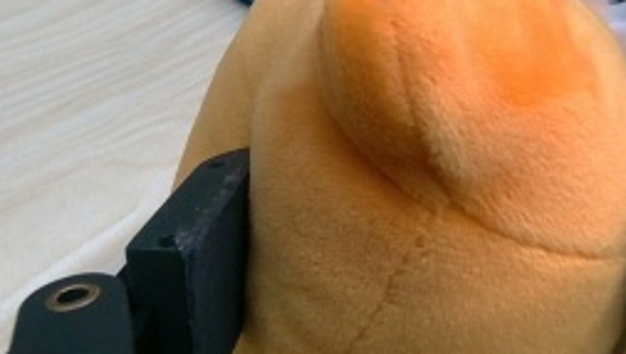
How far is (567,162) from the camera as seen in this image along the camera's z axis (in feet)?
0.206

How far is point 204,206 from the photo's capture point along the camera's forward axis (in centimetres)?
7.6

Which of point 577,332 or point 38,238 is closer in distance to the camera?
point 577,332

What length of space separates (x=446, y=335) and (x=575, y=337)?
0.058 ft

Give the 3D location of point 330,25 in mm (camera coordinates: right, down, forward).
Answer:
(2, -18, 65)

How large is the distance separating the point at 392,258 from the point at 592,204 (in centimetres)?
2.6

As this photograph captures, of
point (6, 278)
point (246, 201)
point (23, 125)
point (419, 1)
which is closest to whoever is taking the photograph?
point (419, 1)

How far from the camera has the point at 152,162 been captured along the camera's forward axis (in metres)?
0.214

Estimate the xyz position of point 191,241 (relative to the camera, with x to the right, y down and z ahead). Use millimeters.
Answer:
(-14, 8, 68)

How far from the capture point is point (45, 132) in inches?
8.42

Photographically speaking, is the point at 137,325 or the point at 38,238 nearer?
the point at 137,325

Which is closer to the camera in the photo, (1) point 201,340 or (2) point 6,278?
(1) point 201,340

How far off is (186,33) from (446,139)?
0.248 m

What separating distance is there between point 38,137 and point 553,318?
199mm

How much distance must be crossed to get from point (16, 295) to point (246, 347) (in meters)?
0.112

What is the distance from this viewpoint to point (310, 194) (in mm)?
71

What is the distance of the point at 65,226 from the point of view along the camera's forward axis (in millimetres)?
186

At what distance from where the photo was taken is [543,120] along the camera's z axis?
0.062m

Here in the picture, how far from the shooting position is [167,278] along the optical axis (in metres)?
0.067

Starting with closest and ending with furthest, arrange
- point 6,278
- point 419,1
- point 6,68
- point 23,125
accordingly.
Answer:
point 419,1
point 6,278
point 23,125
point 6,68

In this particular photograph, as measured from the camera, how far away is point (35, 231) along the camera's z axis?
0.182 meters

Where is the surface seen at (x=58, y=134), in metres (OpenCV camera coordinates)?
(-0.094, -0.016, 0.215)
